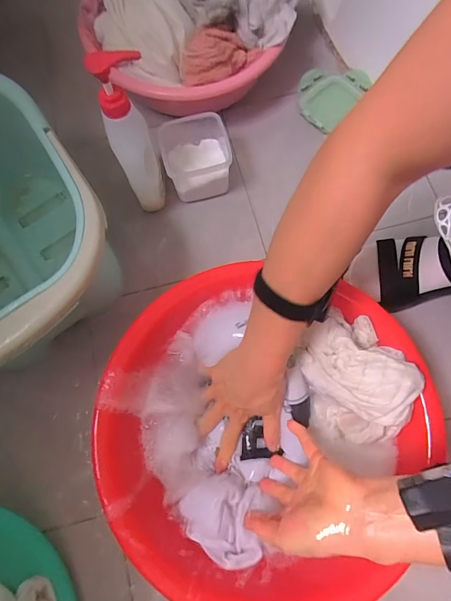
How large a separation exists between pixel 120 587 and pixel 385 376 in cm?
42.8

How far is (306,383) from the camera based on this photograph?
453 millimetres

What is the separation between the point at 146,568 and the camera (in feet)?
1.208

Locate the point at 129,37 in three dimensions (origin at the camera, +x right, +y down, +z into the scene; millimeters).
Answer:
(-139, -381, 530)

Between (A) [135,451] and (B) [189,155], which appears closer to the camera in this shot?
(A) [135,451]

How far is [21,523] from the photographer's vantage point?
0.453 m

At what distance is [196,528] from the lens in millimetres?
420

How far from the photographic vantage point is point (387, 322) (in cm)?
43.1

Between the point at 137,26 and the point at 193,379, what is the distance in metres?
0.506

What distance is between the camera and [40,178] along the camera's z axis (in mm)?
600

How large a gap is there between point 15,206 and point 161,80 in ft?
0.993

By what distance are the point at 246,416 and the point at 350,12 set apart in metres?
0.831

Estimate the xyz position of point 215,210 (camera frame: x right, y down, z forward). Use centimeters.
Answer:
(-1.7, -14.8, 60.1)

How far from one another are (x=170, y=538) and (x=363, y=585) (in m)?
0.207

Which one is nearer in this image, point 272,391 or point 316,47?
point 272,391

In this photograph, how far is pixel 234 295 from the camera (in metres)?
0.474

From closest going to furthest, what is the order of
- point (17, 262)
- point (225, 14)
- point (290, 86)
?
point (225, 14) < point (17, 262) < point (290, 86)

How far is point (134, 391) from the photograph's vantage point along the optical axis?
444 mm

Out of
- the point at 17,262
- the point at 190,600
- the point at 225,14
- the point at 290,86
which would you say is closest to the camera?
the point at 190,600

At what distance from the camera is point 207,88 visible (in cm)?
54.6

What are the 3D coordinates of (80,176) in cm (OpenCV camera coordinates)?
(-15.8, -13.5, 39.8)

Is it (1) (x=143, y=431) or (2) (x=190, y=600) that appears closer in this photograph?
(2) (x=190, y=600)

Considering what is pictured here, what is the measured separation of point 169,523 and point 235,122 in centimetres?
61.1
